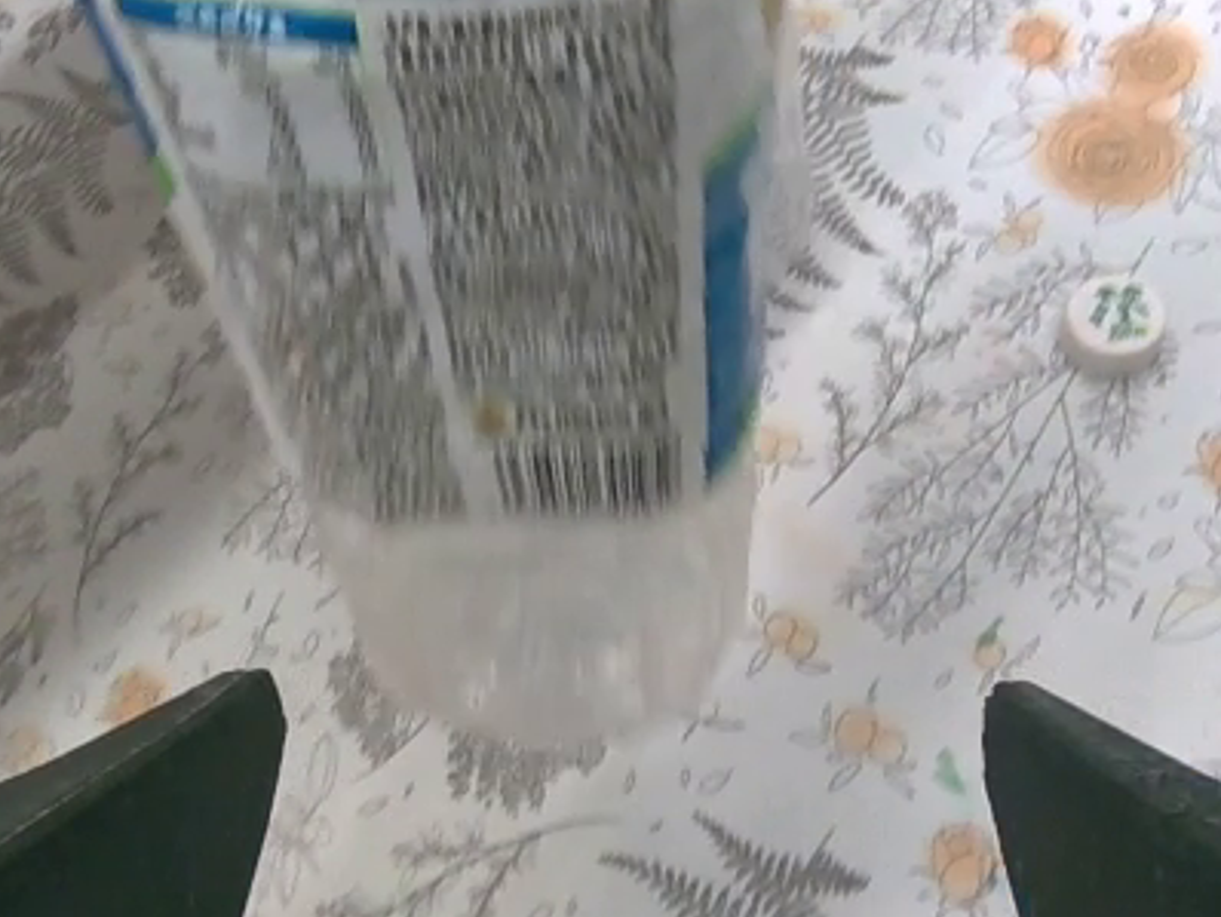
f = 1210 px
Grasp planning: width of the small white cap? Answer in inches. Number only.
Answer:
1.2
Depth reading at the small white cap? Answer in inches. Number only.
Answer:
14.0
